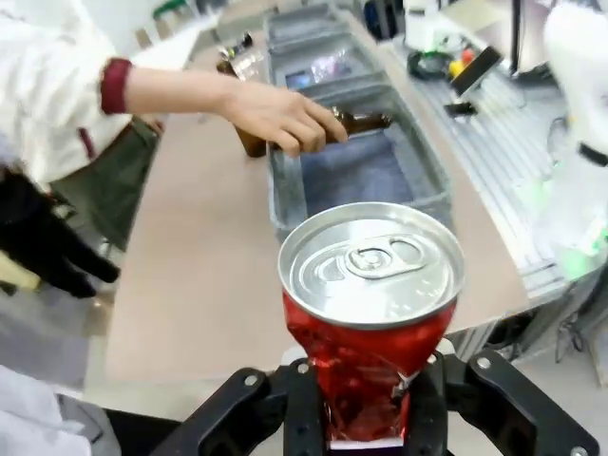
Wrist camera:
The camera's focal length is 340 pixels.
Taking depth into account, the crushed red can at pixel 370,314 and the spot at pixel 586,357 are 137.2cm apart.
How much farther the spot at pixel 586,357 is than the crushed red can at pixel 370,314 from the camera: 81.1cm.
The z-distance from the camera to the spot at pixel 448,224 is 44.3cm.
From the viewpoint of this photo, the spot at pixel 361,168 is 53.0cm away.
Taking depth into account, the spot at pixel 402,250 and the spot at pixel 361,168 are 45.2cm apart.
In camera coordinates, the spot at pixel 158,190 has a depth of 63.3cm.
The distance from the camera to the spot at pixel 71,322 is 160.2cm.
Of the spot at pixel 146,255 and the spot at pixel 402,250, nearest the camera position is the spot at pixel 402,250.
